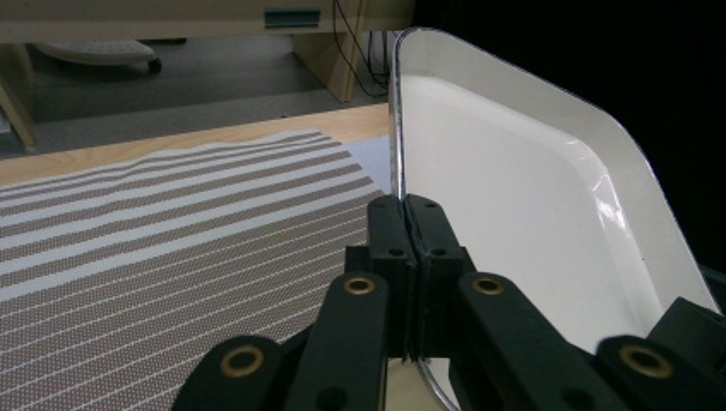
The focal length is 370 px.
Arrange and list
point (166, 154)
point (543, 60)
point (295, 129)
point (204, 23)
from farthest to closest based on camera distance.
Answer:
1. point (204, 23)
2. point (543, 60)
3. point (295, 129)
4. point (166, 154)

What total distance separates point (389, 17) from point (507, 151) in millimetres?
1543

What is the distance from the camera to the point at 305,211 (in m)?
0.337

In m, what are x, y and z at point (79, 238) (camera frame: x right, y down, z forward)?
(-0.214, 0.025, 0.276)

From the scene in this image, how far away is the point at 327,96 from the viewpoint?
1.715 meters

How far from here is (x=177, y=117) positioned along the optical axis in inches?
55.43

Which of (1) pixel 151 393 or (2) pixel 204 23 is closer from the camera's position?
(1) pixel 151 393

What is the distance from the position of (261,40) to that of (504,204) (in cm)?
215.3

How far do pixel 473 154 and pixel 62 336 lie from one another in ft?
0.865

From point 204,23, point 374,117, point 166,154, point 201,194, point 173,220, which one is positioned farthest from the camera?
point 204,23

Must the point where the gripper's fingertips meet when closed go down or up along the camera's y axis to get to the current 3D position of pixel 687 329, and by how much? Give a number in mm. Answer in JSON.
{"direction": "down", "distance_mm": 34}

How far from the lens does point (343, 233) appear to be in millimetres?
326

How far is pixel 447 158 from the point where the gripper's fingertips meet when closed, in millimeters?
76

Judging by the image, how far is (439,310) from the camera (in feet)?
0.248

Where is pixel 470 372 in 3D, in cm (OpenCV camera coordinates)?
(1.9, 3.1, 6.8)

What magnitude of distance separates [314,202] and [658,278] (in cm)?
25.6

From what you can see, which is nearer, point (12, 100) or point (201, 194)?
point (201, 194)

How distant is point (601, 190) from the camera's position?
0.199 metres

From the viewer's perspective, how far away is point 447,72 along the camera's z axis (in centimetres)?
20.1

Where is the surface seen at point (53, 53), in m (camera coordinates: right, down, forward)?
(-1.215, -0.593, 1.443)

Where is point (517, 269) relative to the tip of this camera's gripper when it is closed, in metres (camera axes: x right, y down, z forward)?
(0.055, 0.020, 0.043)

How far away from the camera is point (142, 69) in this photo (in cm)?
160.6

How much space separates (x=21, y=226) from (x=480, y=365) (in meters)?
0.347

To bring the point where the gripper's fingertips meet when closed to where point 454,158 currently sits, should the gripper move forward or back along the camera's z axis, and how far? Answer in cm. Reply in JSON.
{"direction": "forward", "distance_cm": 6.4}

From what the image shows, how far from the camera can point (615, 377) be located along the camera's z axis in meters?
0.050

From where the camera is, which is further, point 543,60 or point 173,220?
point 543,60

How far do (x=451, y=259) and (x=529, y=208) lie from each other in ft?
0.390
